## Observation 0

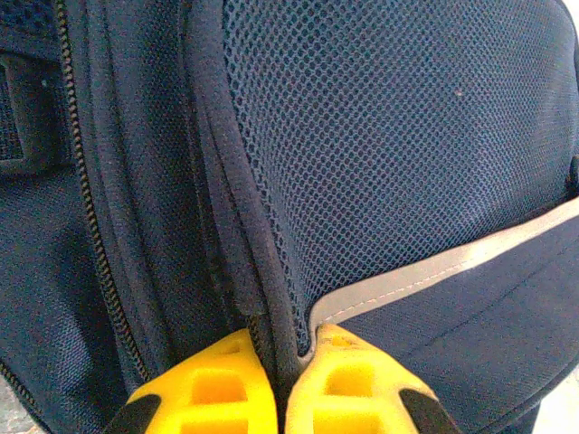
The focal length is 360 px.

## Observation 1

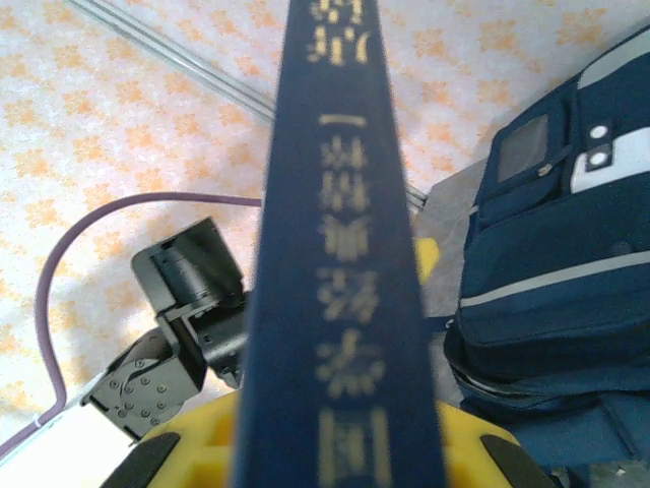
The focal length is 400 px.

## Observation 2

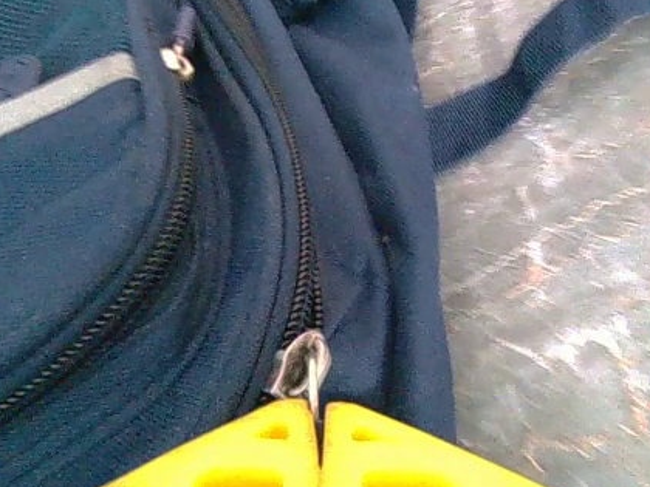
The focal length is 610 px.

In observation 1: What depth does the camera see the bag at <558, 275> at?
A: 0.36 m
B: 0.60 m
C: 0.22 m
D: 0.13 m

A

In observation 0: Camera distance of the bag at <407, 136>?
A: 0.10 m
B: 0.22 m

A

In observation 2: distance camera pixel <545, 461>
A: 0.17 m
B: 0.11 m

A

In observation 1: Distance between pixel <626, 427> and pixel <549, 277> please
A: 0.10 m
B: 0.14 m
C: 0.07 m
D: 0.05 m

B

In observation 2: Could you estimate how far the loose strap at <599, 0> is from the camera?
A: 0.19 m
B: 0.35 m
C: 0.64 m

A

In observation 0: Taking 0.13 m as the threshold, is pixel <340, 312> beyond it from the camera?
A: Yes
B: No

B

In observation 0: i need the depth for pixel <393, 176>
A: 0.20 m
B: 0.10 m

B

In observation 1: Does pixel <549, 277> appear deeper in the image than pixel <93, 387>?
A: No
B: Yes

B

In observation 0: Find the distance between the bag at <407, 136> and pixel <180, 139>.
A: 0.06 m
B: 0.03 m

A

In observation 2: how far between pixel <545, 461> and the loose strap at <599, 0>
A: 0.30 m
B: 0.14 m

B

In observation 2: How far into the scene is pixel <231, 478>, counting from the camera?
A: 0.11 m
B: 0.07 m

B

